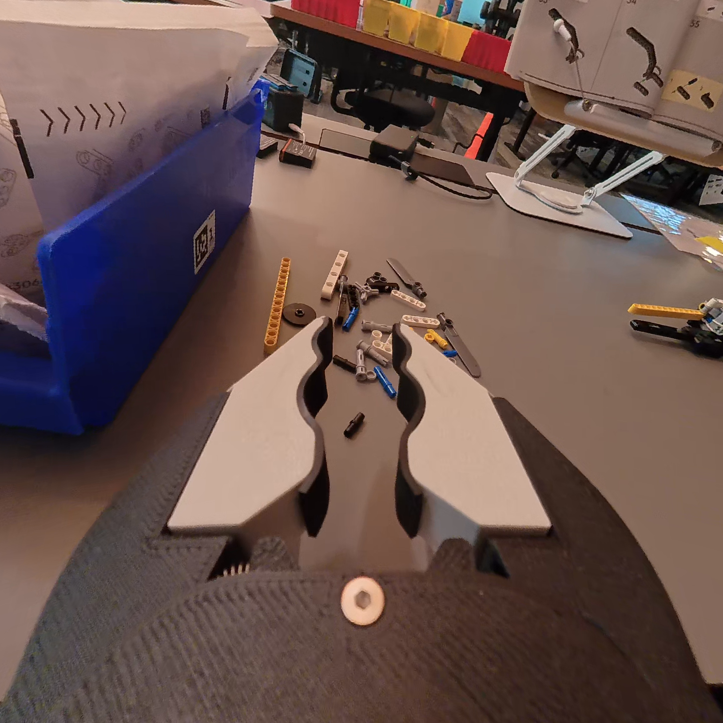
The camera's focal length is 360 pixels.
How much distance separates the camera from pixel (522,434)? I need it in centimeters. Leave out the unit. 8.2
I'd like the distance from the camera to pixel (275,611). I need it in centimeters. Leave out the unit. 5.0
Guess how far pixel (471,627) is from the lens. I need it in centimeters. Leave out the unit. 4.8
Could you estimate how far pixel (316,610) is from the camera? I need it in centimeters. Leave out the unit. 5.0
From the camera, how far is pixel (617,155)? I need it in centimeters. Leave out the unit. 406.9
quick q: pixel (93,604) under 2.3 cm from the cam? no
